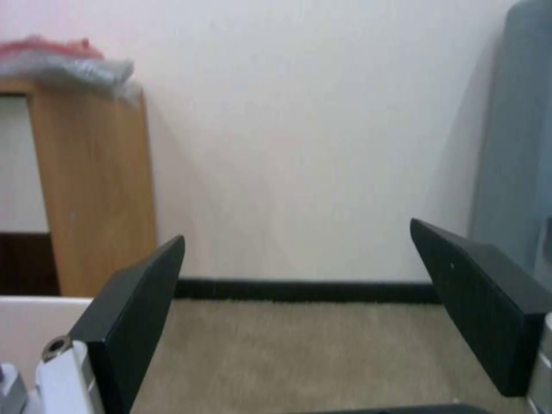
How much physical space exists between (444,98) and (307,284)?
497 mm

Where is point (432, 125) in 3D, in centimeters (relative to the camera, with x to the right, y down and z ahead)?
(38.5, -15.5, 68.7)

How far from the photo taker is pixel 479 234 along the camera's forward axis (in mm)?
678

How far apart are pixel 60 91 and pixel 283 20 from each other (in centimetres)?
45.8

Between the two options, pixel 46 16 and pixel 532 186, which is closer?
pixel 532 186

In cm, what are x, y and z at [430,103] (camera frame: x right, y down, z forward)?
(37.4, -19.3, 67.6)

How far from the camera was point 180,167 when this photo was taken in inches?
28.59

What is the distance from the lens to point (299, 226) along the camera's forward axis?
29.70 inches

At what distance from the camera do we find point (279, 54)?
663 millimetres

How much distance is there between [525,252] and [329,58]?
19.94 inches

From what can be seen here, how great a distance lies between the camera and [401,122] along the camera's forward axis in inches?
27.09

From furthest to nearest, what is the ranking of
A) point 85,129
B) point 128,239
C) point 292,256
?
point 292,256 > point 128,239 > point 85,129

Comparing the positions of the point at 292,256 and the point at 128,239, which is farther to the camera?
the point at 292,256

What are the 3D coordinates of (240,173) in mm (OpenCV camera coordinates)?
(-96, -69, 727)

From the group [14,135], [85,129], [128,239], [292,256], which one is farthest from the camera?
[292,256]

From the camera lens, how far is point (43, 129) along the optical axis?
389 mm

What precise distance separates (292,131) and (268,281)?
317 millimetres

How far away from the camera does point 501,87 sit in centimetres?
60.6

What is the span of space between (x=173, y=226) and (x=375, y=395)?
0.58m

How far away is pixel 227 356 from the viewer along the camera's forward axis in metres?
0.64

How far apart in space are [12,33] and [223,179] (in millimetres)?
558

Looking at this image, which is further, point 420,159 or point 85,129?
point 420,159

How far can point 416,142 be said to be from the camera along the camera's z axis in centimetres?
69.7
